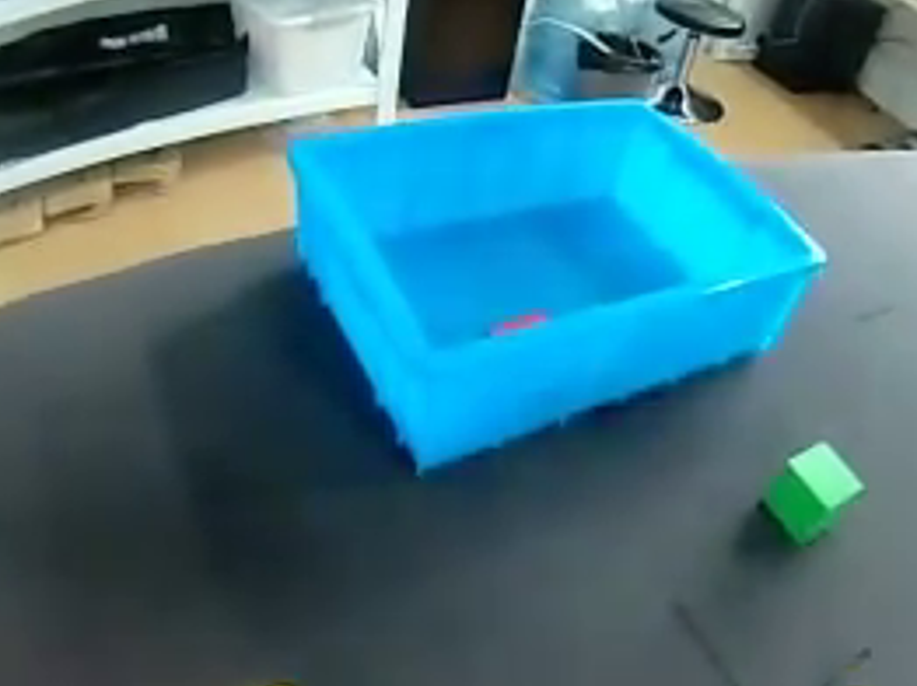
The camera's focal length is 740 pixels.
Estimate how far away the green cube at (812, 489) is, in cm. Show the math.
Real size ≈ 4.3 cm
Edges: (776, 527), (842, 460)
Size in pixels = √((842 - 776)² + (527 - 460)²) = 94 px
Distance from the camera = focal length · real size / size in pixels = 740 · 4.3 / 94 = 33.9 cm
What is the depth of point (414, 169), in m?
0.37
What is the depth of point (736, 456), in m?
0.35
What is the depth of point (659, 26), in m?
2.15
